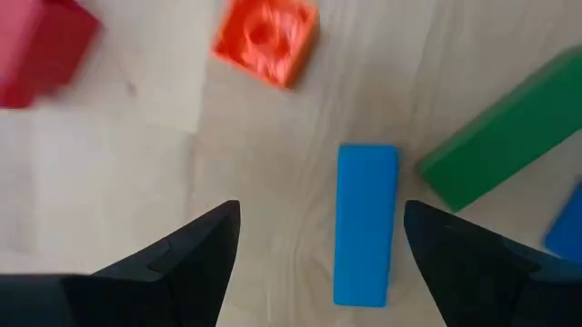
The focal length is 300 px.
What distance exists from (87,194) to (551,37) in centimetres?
23.3

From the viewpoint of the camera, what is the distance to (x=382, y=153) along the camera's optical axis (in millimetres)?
119

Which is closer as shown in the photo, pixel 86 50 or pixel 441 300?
pixel 441 300

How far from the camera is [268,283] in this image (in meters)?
0.159

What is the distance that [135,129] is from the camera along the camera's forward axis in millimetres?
150

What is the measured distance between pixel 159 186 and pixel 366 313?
0.129 meters

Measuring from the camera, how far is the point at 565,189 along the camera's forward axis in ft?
0.423

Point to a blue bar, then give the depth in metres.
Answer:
(366, 222), 0.126 metres

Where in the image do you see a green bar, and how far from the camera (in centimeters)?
(500, 136), 11.5 centimeters

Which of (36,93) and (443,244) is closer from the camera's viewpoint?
(443,244)

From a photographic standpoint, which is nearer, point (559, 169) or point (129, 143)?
point (559, 169)

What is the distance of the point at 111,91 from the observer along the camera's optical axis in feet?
0.485

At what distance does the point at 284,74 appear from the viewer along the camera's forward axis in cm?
11.2

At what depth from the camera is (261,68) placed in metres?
0.114

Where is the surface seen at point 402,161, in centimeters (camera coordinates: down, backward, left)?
(-0.2, -13.6, -5.0)

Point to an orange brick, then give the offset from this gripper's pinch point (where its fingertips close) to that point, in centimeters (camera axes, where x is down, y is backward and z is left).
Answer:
[265,36], offset (-6.9, -0.3, 2.1)

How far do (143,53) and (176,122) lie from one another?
0.036 metres

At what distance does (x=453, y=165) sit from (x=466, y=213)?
0.032 metres

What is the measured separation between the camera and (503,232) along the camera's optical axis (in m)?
0.137

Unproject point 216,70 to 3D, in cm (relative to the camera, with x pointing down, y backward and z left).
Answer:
(-4.5, -13.8, 3.6)
